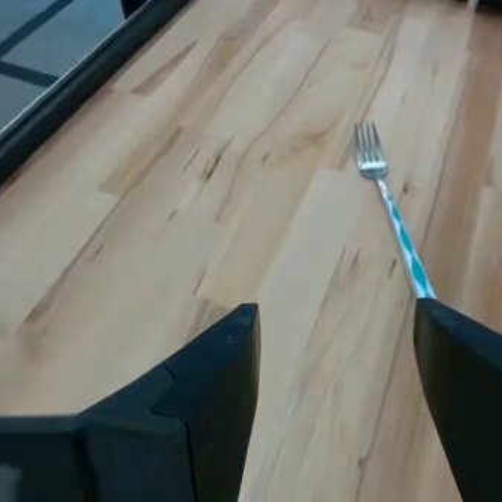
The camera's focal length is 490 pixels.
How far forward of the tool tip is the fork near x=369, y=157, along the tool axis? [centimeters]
31.0cm
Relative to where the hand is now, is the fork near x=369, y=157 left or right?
Right
